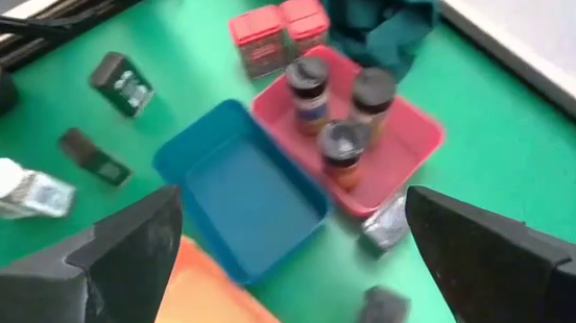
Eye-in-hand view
Operator: Gripper needs to go left or right to reach the pink tray at pixel [417, 139]? Return JSON.
Robot: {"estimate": "right"}
Operator: Along the tool's pointing axis, how far past the tip is the pink tray at pixel [417, 139]? Give it in cm. Return JSON.
Robot: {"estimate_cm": 26.2}
